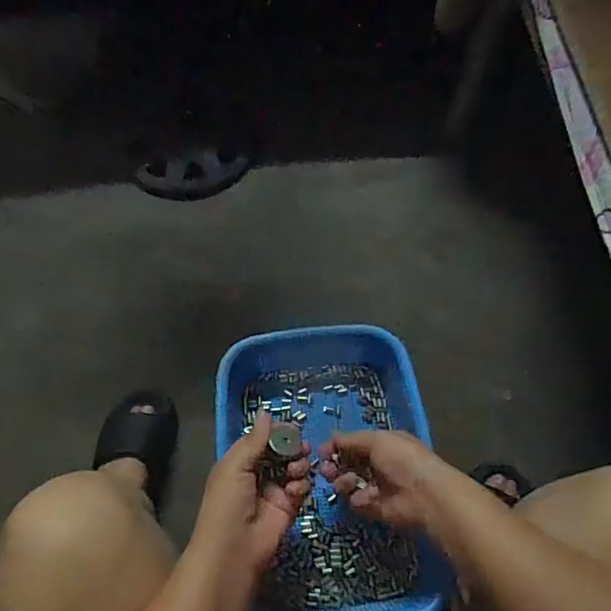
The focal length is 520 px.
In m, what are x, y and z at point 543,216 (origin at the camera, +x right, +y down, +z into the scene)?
(0.405, -0.151, 0.908)

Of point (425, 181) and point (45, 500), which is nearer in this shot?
point (45, 500)

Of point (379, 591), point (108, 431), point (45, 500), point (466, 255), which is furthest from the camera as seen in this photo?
point (466, 255)

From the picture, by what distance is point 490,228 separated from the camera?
96.8cm

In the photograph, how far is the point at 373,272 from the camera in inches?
41.65

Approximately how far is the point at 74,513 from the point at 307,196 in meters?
0.819

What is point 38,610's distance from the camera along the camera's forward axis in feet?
1.097

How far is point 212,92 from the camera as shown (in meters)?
1.057

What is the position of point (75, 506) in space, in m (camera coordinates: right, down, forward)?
(-0.173, 0.151, 0.377)

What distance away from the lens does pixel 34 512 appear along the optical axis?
1.191ft

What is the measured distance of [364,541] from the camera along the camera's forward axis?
0.528 metres

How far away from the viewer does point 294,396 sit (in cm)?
60.2

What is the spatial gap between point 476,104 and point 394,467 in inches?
29.69

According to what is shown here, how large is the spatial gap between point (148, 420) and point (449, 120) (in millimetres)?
763

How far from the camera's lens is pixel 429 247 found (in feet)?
3.358

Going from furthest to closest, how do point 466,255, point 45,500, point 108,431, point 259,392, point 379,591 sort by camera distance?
point 466,255
point 108,431
point 259,392
point 379,591
point 45,500

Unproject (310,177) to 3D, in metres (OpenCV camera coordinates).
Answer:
(0.010, -0.261, 1.073)

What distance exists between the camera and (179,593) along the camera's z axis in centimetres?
35.9

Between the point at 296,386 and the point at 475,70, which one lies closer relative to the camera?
the point at 296,386

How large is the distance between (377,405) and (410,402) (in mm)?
66

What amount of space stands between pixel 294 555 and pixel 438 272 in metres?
0.646

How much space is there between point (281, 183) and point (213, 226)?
0.544ft

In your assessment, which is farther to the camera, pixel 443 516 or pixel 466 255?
pixel 466 255
